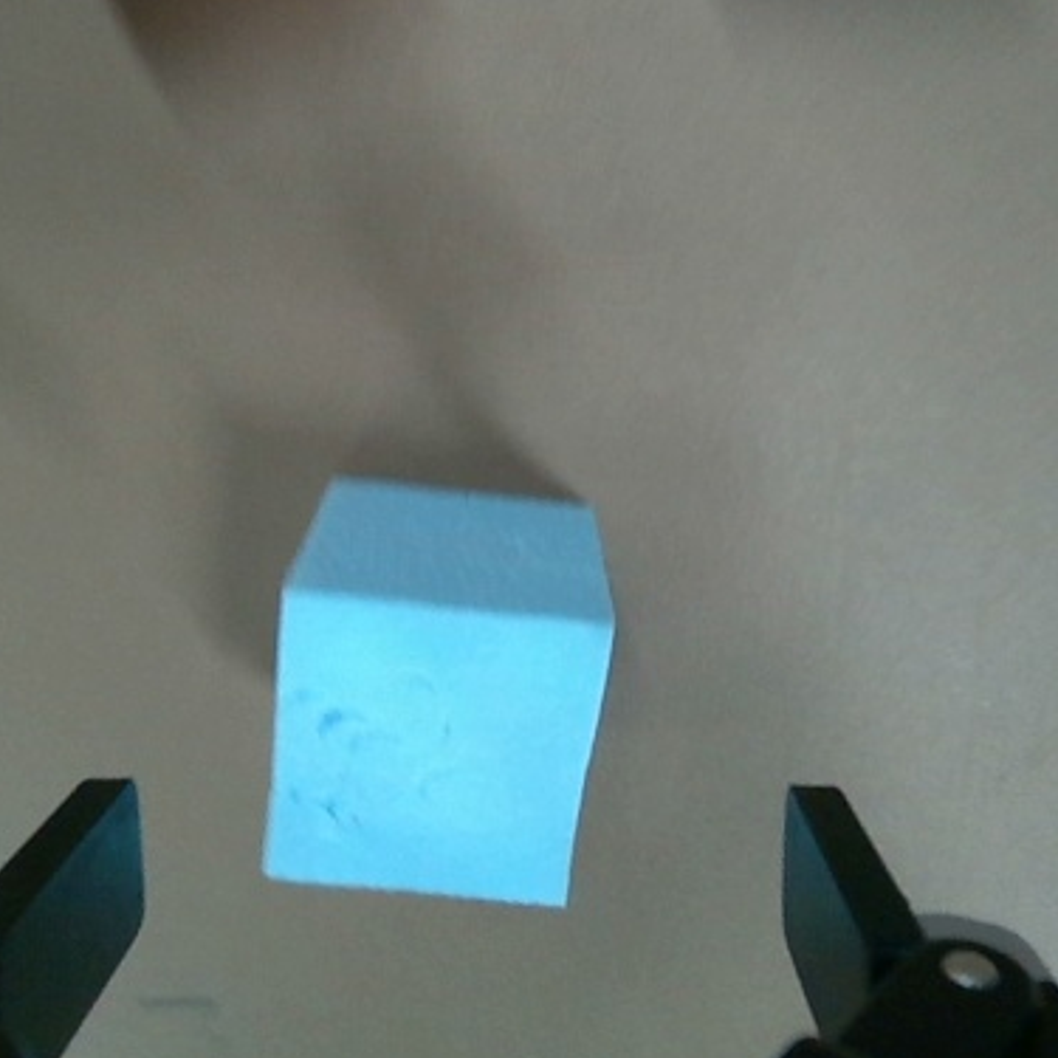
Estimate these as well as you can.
Judging by the image, how wide do you think the light blue block located at (450, 619) is? Use a full sentence.
Answer: For the light blue block located at (450, 619), the width is 56 mm.
Could you tell me how long the light blue block located at (450, 619) is in the real world? Use a full sentence.
Answer: The physical length of the light blue block located at (450, 619) comes to roughly 82 mm.
